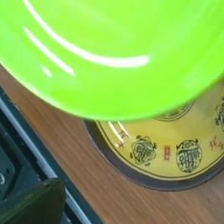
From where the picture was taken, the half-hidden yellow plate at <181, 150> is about 22.8 cm away.
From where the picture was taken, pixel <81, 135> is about 30.9 cm away.
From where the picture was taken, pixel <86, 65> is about 14.9 cm away.
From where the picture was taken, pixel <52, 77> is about 15.5 cm away.
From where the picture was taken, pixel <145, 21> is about 12.7 cm away.
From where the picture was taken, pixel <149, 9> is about 12.5 cm away.
